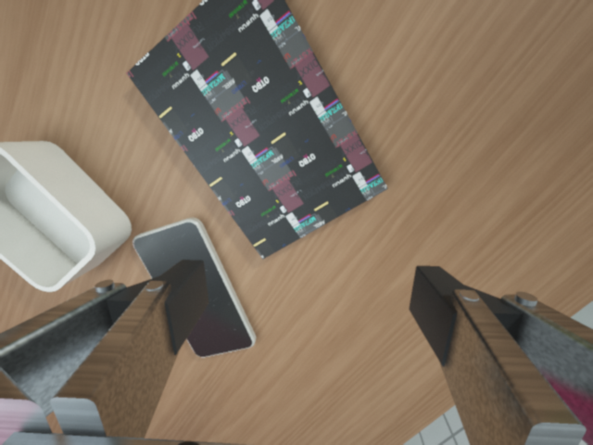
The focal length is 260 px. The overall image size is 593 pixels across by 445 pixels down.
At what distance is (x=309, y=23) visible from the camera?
0.17m

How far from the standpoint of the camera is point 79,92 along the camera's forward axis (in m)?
0.20

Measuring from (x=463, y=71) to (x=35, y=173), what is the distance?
310 millimetres

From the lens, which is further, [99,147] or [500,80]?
[99,147]

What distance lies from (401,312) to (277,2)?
26.0 cm

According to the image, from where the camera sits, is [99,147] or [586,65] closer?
[586,65]

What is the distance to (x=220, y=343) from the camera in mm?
260

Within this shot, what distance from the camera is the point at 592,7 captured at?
0.517 feet

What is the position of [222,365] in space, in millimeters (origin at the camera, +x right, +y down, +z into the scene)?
(-80, 156, 281)

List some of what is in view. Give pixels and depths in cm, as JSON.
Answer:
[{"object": "book", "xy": [258, 120], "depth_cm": 18.6}, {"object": "tray", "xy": [46, 228], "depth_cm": 24.0}, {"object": "phone", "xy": [224, 304], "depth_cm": 24.4}]

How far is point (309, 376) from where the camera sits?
0.28m

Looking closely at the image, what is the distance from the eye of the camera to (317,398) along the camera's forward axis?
28.4 centimetres

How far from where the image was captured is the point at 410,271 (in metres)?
0.23

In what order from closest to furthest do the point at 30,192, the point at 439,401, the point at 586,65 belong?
the point at 586,65, the point at 30,192, the point at 439,401

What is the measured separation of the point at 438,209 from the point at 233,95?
178 mm

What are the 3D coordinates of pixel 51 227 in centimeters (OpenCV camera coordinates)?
(-22.8, 0.5, 24.0)

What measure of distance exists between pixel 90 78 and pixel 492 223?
13.11 inches

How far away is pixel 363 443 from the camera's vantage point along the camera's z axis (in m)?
0.30
